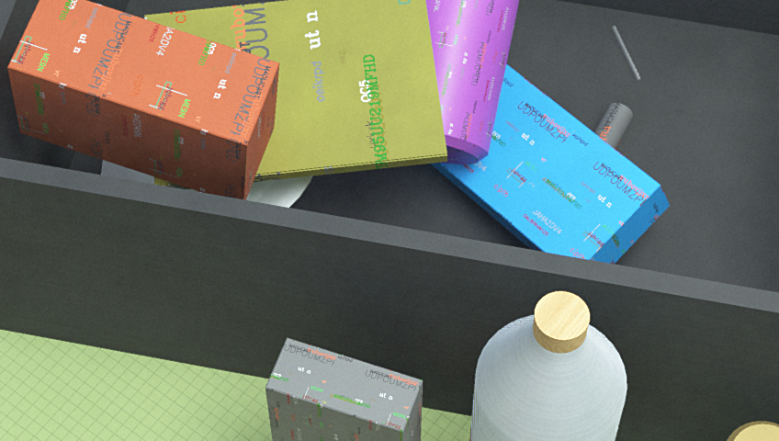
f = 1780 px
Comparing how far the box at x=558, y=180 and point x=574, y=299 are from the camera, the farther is the box at x=558, y=180.
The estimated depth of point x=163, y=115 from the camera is 1.12 m.
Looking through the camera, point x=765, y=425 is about 1.13 m away.
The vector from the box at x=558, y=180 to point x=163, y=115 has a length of 0.33 m.
